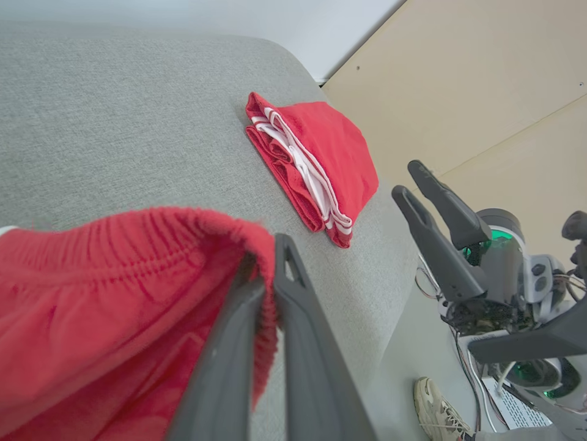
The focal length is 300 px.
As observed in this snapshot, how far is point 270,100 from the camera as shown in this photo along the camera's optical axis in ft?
1.31

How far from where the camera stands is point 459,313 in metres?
0.19

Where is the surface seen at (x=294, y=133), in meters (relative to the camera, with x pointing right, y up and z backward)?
(0.000, 0.100, -0.346)

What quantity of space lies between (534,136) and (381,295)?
911 mm

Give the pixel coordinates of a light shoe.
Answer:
(441, 408)

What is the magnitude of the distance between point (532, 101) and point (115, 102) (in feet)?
3.75

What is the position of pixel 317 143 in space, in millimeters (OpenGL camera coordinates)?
(27, 92, -356)

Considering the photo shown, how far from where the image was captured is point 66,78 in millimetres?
216

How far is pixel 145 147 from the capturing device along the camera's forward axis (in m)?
0.23

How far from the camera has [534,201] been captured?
952 mm

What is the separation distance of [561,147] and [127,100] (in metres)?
1.12

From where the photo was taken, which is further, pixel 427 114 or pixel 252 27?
pixel 427 114

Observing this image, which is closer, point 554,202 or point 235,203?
point 235,203

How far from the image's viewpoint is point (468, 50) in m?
0.96

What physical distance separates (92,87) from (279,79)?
0.28 meters

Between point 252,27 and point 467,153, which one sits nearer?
point 252,27

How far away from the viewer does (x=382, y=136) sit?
1.22 m

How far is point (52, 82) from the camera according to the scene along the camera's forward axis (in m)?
0.21
